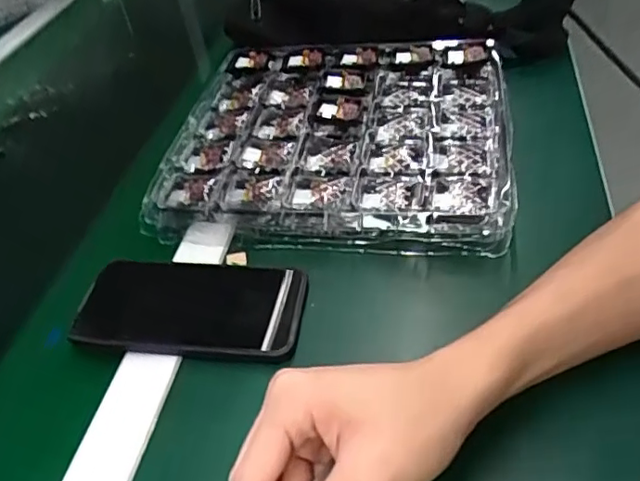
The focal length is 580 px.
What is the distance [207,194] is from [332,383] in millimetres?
240

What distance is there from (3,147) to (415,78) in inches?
24.91

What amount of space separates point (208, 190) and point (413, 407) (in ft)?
0.902

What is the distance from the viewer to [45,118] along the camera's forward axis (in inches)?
37.82

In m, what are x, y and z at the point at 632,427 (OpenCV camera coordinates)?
(0.177, 0.106, 0.330)

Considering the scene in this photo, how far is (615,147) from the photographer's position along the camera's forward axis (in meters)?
0.732

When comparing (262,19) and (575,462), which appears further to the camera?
(262,19)

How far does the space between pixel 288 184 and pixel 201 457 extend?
0.711 ft

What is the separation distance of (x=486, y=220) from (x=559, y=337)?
0.391 ft

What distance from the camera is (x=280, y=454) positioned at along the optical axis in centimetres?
27.3

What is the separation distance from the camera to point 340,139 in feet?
1.643

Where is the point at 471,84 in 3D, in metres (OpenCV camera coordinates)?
(0.139, -0.143, 0.533)

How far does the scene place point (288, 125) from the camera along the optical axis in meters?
0.531

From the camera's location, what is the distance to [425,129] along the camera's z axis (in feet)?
1.605

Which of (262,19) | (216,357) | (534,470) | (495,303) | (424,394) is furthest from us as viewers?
(262,19)

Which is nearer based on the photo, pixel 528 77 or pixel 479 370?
pixel 479 370

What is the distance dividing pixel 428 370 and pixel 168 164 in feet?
0.985

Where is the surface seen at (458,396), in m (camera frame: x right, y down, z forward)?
(0.069, 0.077, 0.288)

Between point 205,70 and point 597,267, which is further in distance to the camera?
point 205,70

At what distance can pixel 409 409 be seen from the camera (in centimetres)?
27.7

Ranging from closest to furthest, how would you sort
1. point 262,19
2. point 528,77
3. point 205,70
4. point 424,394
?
point 424,394 → point 528,77 → point 262,19 → point 205,70

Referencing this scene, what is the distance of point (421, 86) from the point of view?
0.544 meters

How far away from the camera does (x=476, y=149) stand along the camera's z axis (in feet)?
1.531
